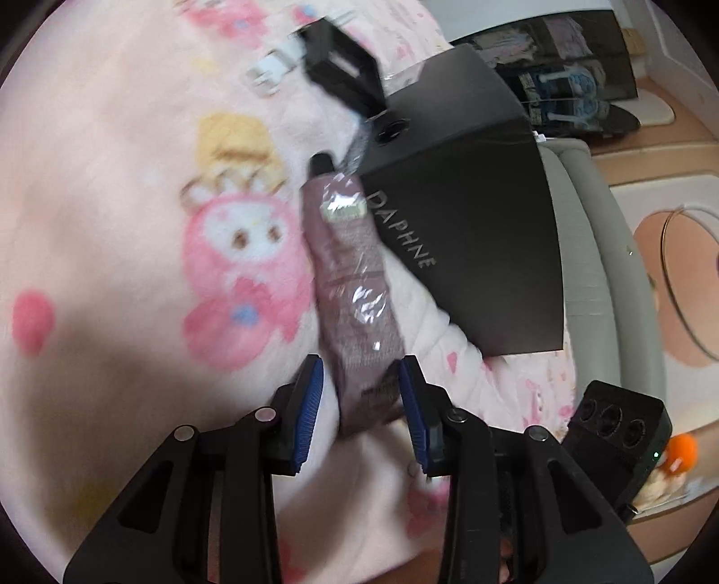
Q: Report the point-to-point distance between the surface at (291, 409) and the white clip located at (269, 73). I need it in millimetres. Use a full sentence.
A: The 3D distance between the surface at (291, 409) and the white clip located at (269, 73) comes to 154 mm.
Q: If I'm looking through this camera, how far away is the surface at (162, 306)? I need it in millimetres. Use a full sentence.
A: From where the picture was taken, the surface at (162, 306) is about 68 mm away.
Q: How far is the white clip located at (269, 73) from me, looking through this camera? I need it in millimetres. Use a full sentence.
A: The depth of the white clip located at (269, 73) is 103 mm.
